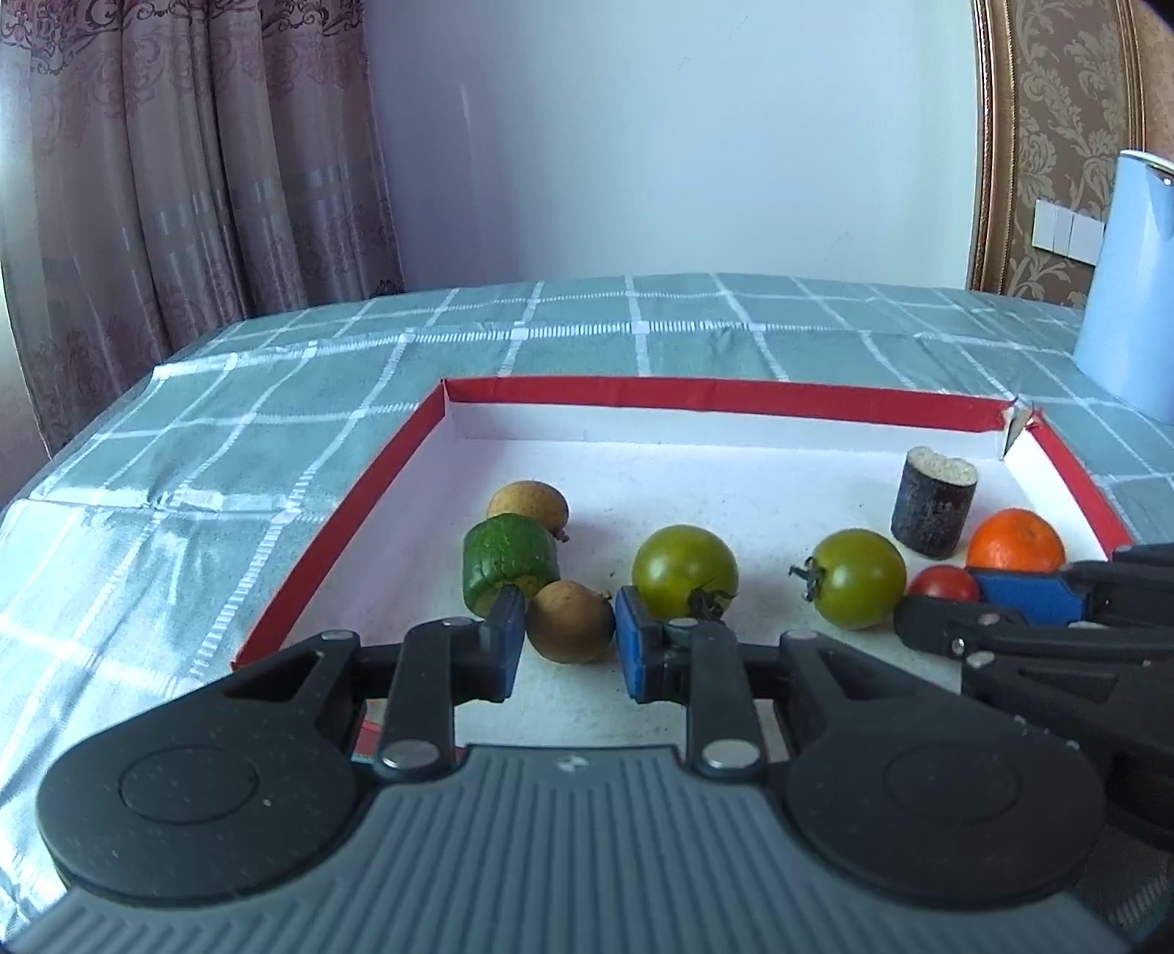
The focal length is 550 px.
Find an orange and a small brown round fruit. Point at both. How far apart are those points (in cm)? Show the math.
Orange: pixel (1012, 538), depth ≈ 15.1 cm
Small brown round fruit: pixel (569, 617), depth ≈ 14.1 cm
Offset across the image ≈ 16.3 cm
Depth offset = 15.1 - 14.1 = 1.0 cm
Straight-line distance = √(offset across the image² + depth offset²) = √(16.3² + 1.0²) = 16.3 cm
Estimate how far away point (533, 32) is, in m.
0.831
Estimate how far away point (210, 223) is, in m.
0.675
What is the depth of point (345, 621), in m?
0.182
